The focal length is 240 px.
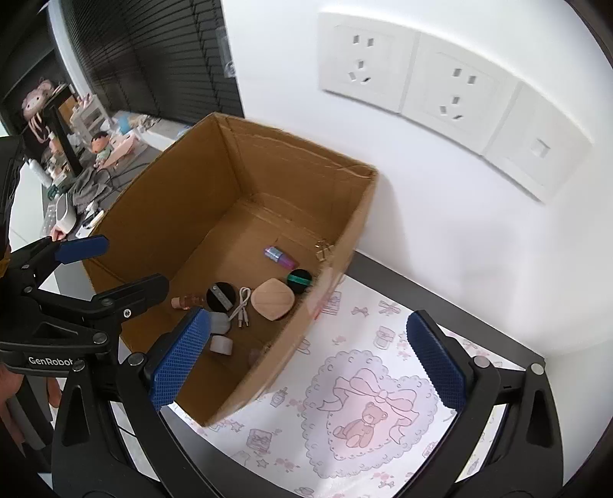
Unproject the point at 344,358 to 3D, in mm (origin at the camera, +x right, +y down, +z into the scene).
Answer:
(67, 177, 343)

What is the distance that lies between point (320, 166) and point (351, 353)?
285 millimetres

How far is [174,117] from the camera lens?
1.640ft

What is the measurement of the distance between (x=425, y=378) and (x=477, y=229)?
258 millimetres

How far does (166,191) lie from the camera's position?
1.026 feet

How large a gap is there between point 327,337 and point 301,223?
208 millimetres

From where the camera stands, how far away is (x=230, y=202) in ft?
1.524

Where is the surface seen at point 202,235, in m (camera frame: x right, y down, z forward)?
(-0.197, -0.023, 0.435)

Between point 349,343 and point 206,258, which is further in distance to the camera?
point 206,258

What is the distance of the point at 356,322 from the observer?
368 millimetres

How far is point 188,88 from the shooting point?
1.216 feet

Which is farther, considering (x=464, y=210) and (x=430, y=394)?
(x=430, y=394)

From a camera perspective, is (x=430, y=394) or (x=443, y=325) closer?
(x=430, y=394)

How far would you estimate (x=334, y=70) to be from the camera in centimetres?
17.5

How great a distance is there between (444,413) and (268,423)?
301 millimetres

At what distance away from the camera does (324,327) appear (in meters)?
0.369

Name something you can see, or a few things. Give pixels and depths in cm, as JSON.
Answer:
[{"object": "open cardboard box", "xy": [345, 238], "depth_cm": 20.4}, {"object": "beige compact", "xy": [272, 299], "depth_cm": 37.5}, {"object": "purple tube", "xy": [279, 258], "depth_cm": 40.5}]

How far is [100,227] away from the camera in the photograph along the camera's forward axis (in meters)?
0.230
